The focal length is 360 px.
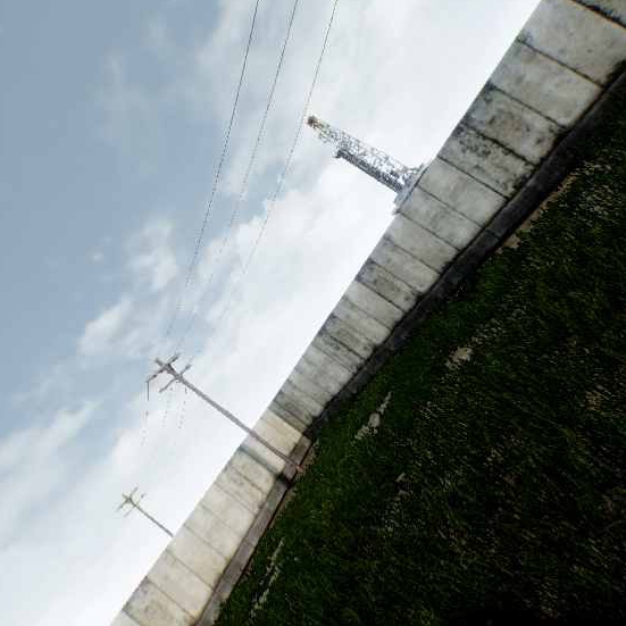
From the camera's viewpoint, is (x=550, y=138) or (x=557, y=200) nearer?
(x=557, y=200)

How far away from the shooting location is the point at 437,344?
12030mm

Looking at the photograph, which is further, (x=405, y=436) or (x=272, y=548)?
(x=272, y=548)

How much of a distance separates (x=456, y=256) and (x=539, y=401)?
10.0m

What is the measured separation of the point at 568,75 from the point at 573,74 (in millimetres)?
107

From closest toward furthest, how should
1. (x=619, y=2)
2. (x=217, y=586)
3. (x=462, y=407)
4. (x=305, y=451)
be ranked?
(x=462, y=407) → (x=619, y=2) → (x=217, y=586) → (x=305, y=451)

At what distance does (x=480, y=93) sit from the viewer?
11500 millimetres

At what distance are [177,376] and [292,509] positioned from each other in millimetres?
8625

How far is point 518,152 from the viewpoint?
39.0ft

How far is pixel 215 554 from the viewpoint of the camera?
17.8m

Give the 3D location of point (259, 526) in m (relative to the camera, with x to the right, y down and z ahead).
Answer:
(-2.80, 11.15, 19.40)

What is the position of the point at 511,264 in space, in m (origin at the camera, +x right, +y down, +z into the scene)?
(5.49, -1.37, 10.14)

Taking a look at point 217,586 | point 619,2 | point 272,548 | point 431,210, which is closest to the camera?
point 619,2

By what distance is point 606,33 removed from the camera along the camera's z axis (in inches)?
385

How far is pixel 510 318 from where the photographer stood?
8.11 metres

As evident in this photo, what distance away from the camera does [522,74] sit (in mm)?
10870

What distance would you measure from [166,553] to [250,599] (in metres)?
5.70

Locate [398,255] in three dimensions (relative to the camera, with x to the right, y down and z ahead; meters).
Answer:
(3.58, -2.47, 15.30)

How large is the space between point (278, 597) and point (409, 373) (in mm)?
7728

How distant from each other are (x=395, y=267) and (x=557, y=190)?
6.15 meters

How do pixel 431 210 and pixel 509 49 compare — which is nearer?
pixel 509 49

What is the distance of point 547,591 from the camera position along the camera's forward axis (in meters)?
3.54

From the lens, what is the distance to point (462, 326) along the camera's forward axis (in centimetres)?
1042
